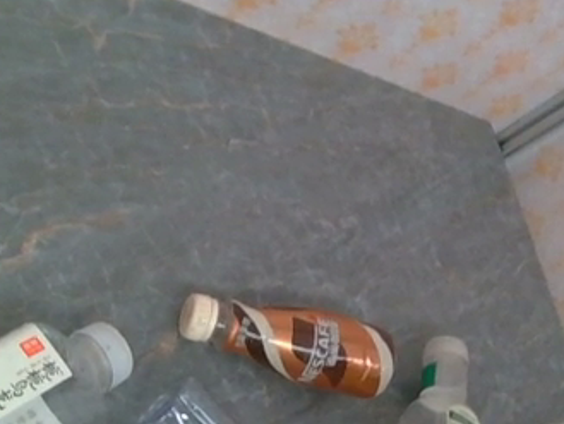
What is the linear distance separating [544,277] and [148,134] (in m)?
0.555

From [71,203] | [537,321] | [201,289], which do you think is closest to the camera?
[71,203]

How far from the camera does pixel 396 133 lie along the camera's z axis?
78.9 centimetres

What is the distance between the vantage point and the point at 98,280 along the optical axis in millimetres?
467

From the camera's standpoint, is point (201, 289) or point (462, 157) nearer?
point (201, 289)

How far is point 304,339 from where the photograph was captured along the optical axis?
1.589 feet

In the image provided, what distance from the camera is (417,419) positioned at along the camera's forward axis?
1.809 feet

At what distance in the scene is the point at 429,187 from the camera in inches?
30.63

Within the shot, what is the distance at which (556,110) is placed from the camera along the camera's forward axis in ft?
3.010

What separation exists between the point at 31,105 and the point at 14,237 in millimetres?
109

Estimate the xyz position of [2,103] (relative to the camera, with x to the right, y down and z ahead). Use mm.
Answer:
(-195, -75, 485)

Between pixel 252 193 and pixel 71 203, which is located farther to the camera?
pixel 252 193

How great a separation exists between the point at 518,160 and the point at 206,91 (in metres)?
0.556

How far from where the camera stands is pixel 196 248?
531mm

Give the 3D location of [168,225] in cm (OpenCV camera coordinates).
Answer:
(-8.6, 1.1, 52.4)

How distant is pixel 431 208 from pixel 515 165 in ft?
0.962

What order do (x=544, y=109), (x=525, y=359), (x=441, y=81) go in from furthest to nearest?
1. (x=544, y=109)
2. (x=441, y=81)
3. (x=525, y=359)

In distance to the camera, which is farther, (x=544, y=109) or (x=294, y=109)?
(x=544, y=109)

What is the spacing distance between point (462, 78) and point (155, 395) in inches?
23.06

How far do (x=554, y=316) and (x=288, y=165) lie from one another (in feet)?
1.368

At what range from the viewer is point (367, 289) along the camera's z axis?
2.066ft

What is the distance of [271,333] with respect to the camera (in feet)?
1.575

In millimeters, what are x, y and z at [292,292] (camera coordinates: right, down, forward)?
(9, 68, 570)
